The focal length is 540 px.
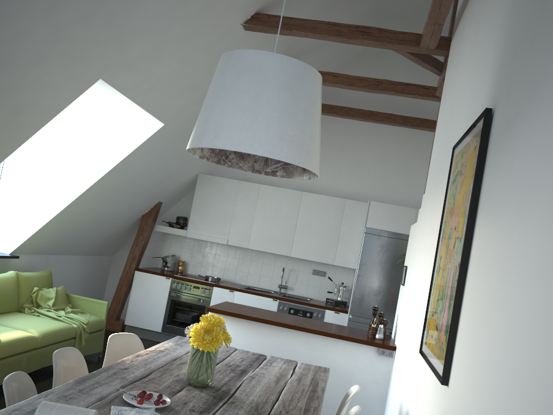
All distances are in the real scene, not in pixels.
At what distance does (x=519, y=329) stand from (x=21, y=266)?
18.9 feet

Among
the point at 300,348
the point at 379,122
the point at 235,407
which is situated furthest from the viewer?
the point at 379,122

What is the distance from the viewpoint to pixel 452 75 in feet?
13.3

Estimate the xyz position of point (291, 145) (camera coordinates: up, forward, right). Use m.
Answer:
(0.29, 2.53, 0.07)

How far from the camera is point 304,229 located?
7379mm

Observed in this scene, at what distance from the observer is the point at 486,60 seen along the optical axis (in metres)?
2.72

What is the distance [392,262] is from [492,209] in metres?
4.94

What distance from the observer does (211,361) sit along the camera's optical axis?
2.75 m

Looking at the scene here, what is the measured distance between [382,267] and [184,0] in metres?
4.12

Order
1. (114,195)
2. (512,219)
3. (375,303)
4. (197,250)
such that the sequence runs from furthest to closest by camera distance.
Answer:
(197,250)
(375,303)
(114,195)
(512,219)

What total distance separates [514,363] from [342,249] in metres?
5.85

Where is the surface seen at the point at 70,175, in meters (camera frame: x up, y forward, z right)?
(0.34, 5.78, -2.18)

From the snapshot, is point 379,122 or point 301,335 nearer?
point 301,335

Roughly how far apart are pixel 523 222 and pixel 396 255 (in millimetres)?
5359

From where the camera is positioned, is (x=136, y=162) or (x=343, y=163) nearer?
(x=136, y=162)

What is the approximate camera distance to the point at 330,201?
736 cm

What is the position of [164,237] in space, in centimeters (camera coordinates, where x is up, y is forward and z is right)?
(-44, 814, -168)

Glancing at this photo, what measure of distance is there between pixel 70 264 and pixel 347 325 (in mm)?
3654

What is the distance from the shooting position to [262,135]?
2.49m

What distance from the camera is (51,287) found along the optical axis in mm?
6026

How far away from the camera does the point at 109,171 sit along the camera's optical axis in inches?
226

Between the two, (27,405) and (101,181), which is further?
(101,181)

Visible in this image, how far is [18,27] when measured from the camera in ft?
10.8
